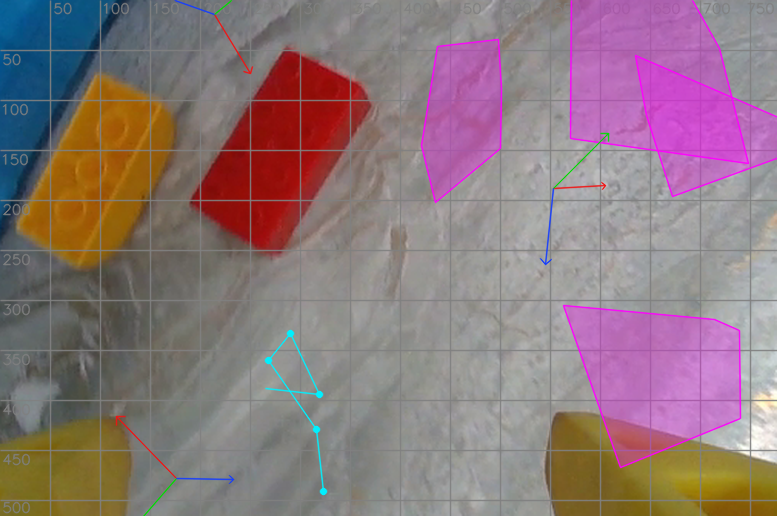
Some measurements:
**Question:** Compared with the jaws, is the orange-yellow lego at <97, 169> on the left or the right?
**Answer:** Left.

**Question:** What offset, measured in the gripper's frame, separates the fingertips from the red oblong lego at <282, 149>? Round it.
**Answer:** Left by 2 centimeters, up by 1 centimeter and forward by 12 centimeters.

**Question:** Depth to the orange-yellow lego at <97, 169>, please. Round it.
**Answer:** ~22 centimeters.

